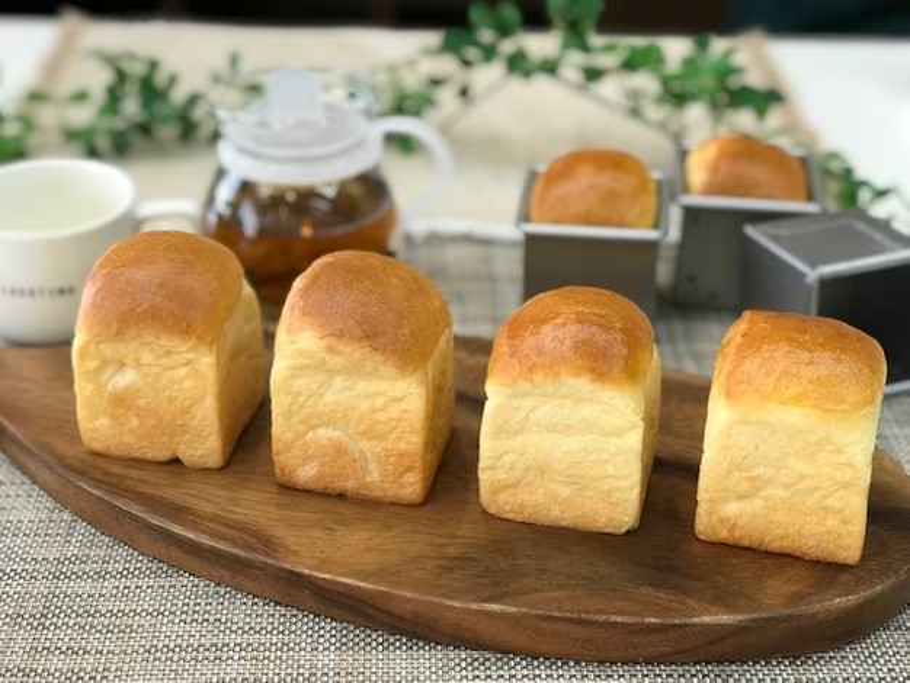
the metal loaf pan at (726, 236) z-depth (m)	0.994
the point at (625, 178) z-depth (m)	0.963
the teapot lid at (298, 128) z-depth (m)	0.963
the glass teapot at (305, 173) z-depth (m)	0.964
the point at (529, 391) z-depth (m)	0.807
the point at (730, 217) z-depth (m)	0.986
